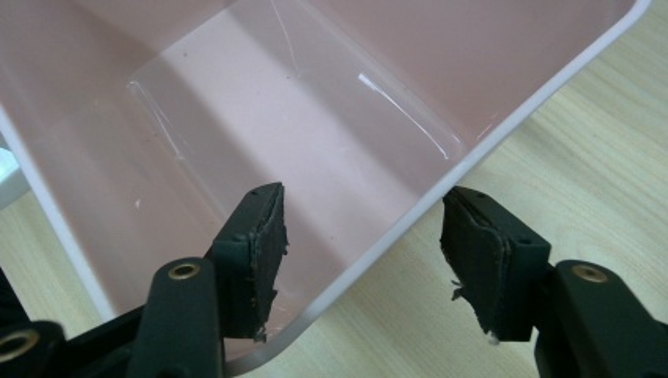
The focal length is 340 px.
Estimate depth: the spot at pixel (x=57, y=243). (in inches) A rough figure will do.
Roughly 8 in.
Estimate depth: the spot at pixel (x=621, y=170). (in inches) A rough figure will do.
Roughly 8 in.
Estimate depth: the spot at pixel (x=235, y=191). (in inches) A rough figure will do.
Roughly 8 in.
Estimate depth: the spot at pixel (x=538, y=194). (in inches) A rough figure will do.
Roughly 8 in.
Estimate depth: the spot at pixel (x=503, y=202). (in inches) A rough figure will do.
Roughly 8 in.
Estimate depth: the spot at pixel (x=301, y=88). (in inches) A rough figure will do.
Roughly 9 in.
